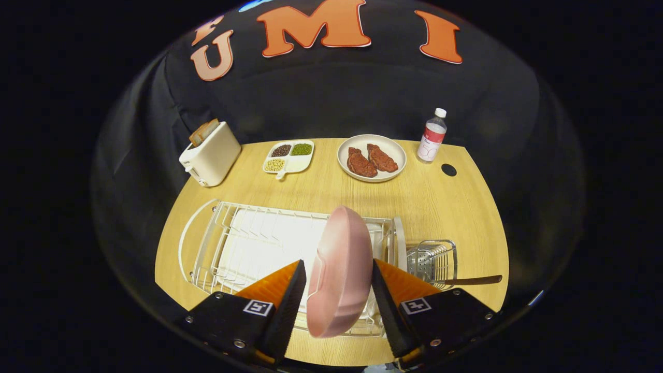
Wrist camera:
Q1. Looking at this photo, is point (215, 196) farther from the camera than point (477, 228)? Reply YES or NO.
A1. YES

Q2. Looking at this photo, is point (203, 241) farther from the camera than point (282, 191)? Reply YES or NO.
A2. NO

Q3. Looking at this photo, is point (283, 170) farther from the camera than point (433, 194)? Reply YES or NO.
A3. YES

